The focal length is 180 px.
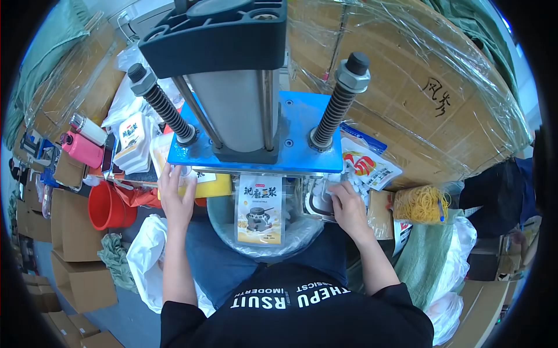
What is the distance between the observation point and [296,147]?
0.22m

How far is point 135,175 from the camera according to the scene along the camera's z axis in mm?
440

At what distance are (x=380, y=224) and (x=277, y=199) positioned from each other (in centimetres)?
26.9

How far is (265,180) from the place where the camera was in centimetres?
38.6

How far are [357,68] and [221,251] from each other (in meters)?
0.53

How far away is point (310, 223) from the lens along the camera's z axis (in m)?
0.51

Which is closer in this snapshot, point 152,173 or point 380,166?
point 380,166

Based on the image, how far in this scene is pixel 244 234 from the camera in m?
0.36

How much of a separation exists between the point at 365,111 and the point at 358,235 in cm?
23.8

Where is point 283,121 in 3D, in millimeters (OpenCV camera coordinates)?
(11, -65, 230)

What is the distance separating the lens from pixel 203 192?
41.5 centimetres

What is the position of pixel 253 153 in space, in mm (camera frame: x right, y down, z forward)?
(-23, -18, 192)

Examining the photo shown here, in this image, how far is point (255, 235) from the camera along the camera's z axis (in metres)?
0.36

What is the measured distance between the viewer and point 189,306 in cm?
27.2

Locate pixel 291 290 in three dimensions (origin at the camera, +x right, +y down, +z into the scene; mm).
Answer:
(29, 207, 258)

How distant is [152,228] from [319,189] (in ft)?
2.32

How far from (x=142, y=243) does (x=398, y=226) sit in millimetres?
958

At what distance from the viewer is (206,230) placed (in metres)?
0.50

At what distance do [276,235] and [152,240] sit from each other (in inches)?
24.93
